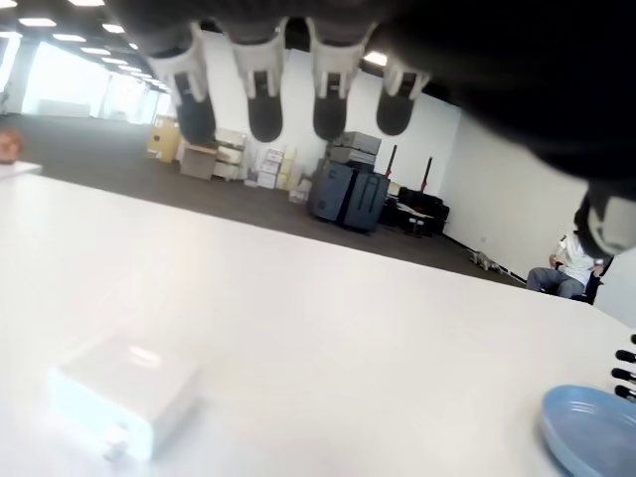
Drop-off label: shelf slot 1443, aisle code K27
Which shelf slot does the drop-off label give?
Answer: The label gives shelf slot 1443.
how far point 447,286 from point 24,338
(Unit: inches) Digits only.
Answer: 24.7
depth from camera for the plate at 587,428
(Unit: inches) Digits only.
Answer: 9.9
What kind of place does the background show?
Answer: A large, open indoor room
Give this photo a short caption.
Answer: Robot hand above a white table
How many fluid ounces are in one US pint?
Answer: There are 16 US fluid ounces in one US pint.
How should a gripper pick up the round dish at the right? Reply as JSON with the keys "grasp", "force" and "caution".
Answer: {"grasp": "pinch the rim", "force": "gentle", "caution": "keep it level and avoid the other hand nearby"}
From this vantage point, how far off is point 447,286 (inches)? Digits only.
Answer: 26.7
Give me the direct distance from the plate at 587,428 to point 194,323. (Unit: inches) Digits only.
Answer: 13.5
